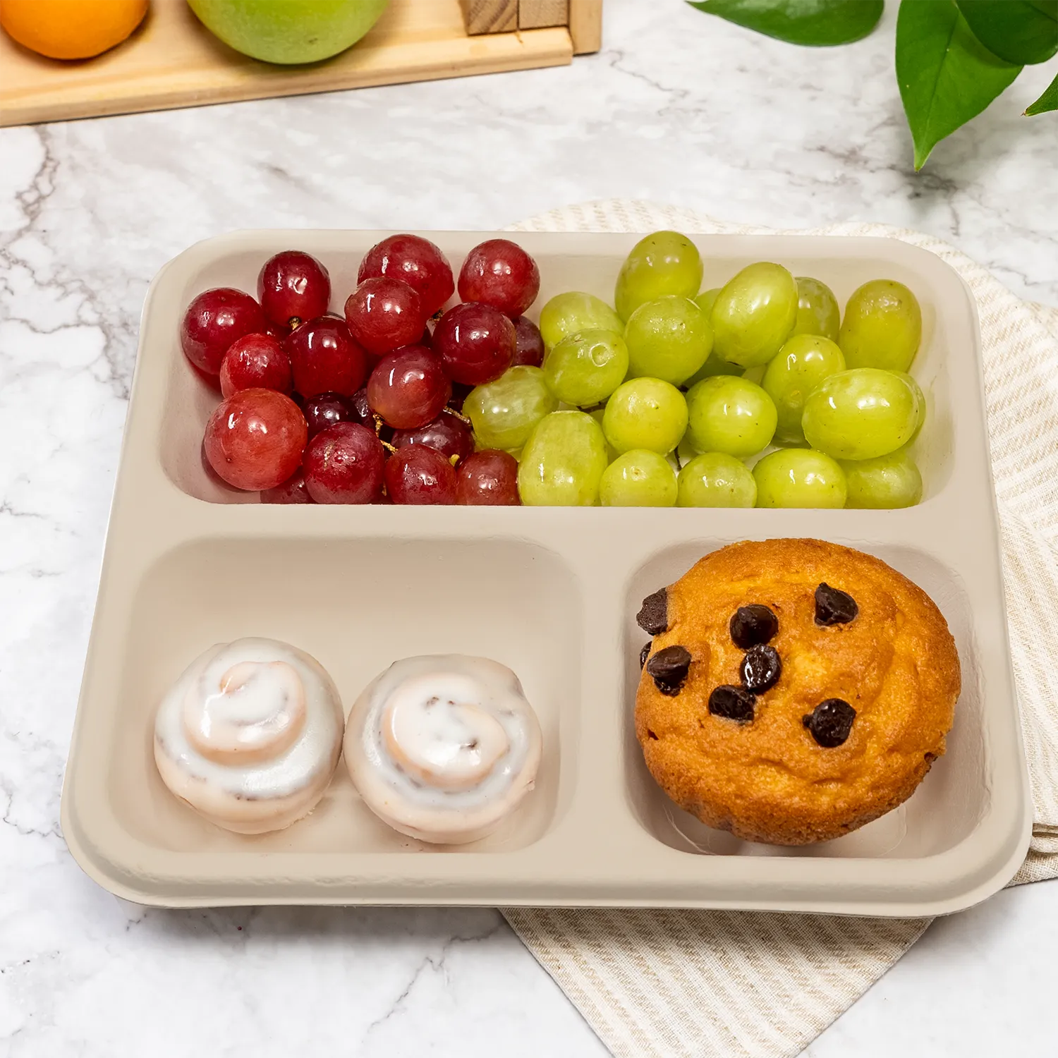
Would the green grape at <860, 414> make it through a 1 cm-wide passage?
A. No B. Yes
A.
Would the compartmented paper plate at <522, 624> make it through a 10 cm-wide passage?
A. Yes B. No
B.
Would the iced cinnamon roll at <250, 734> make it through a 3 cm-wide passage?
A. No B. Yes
A.
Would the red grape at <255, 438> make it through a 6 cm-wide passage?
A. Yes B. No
A.
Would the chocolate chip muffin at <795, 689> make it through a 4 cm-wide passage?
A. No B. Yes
A.
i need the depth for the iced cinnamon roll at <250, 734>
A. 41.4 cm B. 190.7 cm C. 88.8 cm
A.
